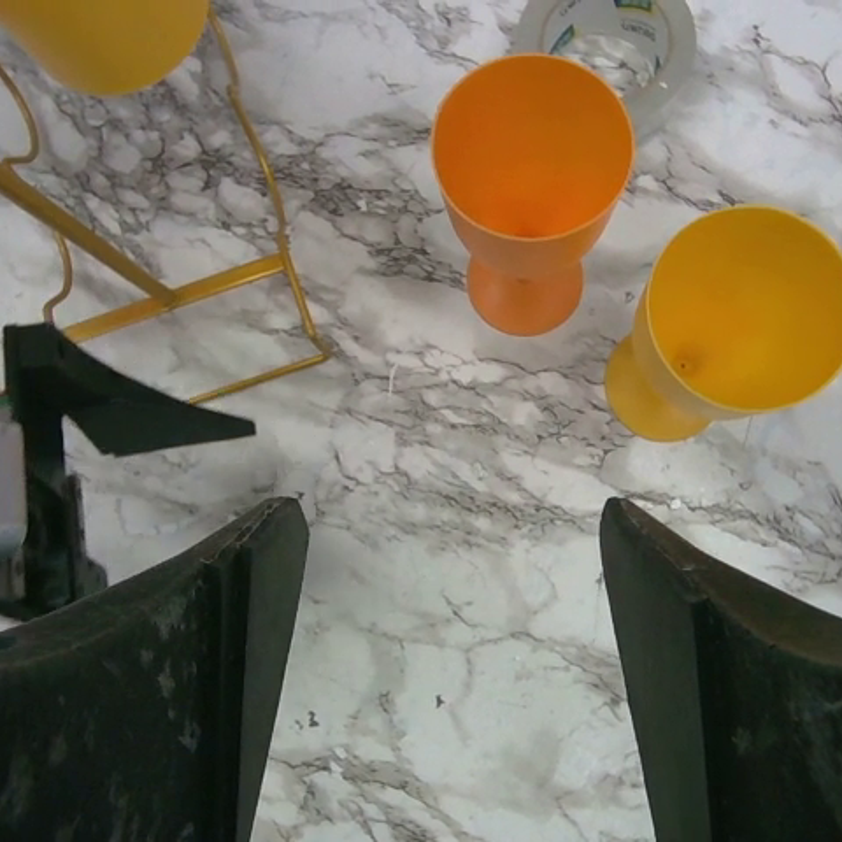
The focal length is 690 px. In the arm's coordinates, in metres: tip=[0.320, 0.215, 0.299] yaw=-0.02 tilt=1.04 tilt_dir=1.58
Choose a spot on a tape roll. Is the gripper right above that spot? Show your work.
Tape roll: at (658, 27)
Where the gripper would land: (491, 534)
Error right in the image: about 0.111 m
Error up in the image: about 0.311 m
Image right, in the arm's axes = (cos(yaw), sin(yaw)) = (cos(-0.02), sin(-0.02)) = (1.000, -0.020)
Image up, in the arm's axes = (-sin(yaw), cos(yaw)) = (0.020, 1.000)
Move = error right * image right + error up * image up = 0.111 * (1.000, -0.020) + 0.311 * (0.020, 1.000) = (0.117, 0.309) m
New position = tip + move = (0.320, 0.215) + (0.117, 0.309) = (0.437, 0.524) m
Length of the move = sqrt(0.117^2 + 0.309^2) = 0.330 m
Lined up (within 0.02 m)? 0.330 >= 0.02, so no
